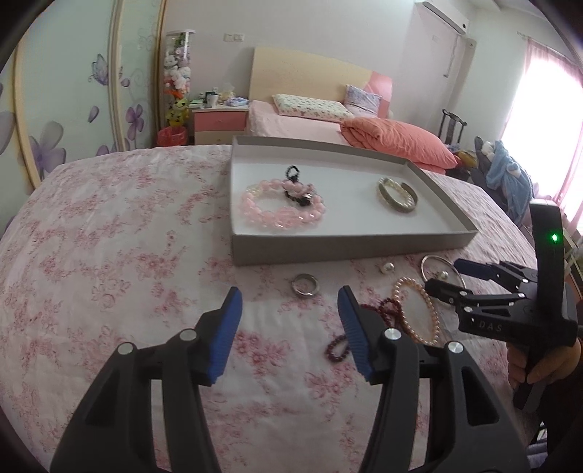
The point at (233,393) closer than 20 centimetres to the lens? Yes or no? Yes.
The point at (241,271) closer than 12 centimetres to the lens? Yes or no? No.
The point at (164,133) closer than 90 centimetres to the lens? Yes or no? No.
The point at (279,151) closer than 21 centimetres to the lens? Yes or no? No.
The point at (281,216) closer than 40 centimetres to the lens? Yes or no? Yes.
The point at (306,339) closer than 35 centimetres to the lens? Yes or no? Yes.
